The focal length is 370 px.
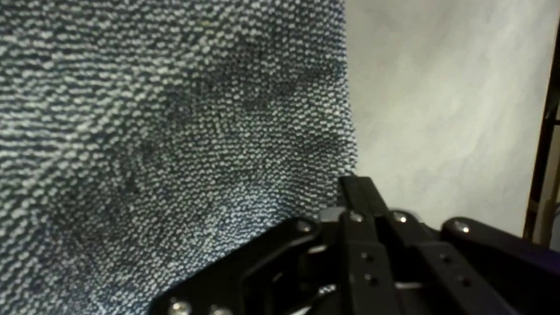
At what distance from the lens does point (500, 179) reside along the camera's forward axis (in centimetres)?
37.9

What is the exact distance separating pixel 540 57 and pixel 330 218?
12.72 inches

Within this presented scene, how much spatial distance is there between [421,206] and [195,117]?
22.8 cm

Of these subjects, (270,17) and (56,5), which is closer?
(56,5)

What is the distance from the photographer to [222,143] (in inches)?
6.53

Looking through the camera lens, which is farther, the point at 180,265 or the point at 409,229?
the point at 180,265

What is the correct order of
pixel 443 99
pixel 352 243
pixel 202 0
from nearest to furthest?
pixel 352 243, pixel 202 0, pixel 443 99

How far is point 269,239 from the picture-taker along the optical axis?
0.373 ft

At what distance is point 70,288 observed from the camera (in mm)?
141

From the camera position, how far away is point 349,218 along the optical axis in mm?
126

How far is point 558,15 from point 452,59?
154 millimetres

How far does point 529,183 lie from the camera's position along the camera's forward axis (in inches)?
16.70

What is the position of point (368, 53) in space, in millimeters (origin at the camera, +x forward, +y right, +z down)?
(221, 53, -62)

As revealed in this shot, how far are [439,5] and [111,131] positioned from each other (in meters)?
0.216

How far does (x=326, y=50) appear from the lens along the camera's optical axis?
170 millimetres

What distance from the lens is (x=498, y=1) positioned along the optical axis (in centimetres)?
27.6

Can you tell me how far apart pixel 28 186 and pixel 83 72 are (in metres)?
0.039

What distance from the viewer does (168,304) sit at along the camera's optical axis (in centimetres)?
8.7

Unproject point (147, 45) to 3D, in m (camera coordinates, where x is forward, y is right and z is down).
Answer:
(0.127, -0.044, -0.037)

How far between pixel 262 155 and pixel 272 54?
0.048 m

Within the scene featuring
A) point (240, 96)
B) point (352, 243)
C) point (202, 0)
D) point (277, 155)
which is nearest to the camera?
point (352, 243)

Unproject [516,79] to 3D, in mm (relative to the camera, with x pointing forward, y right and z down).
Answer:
(330, 212, -70)

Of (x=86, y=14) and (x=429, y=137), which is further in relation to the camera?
(x=429, y=137)
